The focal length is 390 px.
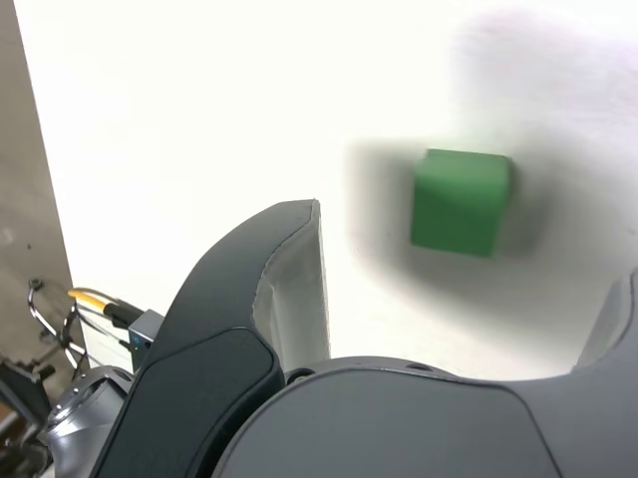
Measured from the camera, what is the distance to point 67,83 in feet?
0.947

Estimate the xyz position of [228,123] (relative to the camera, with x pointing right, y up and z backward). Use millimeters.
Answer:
(-57, 76, -254)

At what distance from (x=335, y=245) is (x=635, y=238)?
16.7 cm

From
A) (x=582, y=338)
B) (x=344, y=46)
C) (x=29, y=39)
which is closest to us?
(x=344, y=46)

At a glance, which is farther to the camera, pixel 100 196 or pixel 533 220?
pixel 100 196

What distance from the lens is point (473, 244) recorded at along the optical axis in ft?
0.622

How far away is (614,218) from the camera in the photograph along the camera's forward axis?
19.6 centimetres

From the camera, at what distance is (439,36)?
0.608 feet

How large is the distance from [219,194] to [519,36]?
20.7 cm

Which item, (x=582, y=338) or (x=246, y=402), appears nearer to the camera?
(x=246, y=402)

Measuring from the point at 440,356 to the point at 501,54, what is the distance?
20.1 centimetres

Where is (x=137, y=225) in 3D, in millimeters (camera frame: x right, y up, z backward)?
(-157, 12, -340)

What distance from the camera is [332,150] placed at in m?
0.236

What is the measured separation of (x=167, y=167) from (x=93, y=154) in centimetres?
7.7

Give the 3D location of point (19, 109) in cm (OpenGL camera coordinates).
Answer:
(-117.0, 51.6, -152.1)

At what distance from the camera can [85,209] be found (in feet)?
1.171

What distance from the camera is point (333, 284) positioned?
0.289 meters

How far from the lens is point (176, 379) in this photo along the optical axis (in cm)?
6.7

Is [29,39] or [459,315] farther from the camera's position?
[29,39]

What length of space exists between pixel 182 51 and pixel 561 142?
0.724 ft

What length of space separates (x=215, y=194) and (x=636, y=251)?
0.259 m

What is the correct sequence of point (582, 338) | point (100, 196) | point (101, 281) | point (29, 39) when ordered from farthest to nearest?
point (101, 281) → point (100, 196) → point (29, 39) → point (582, 338)

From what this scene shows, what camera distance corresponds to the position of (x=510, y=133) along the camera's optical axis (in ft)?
0.638
